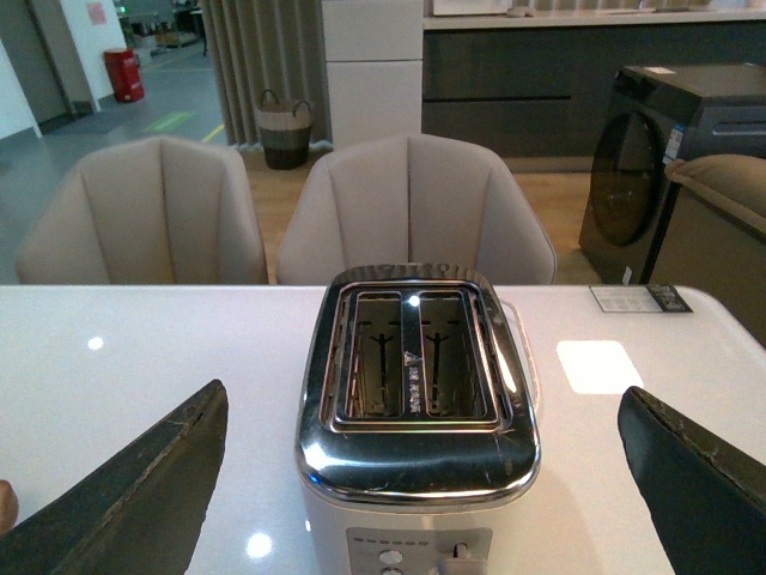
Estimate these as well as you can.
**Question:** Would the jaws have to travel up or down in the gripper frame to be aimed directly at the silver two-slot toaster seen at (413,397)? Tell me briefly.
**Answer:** Move down.

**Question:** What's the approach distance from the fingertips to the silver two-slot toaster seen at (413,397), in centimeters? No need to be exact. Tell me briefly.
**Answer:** Roughly 16 centimetres.

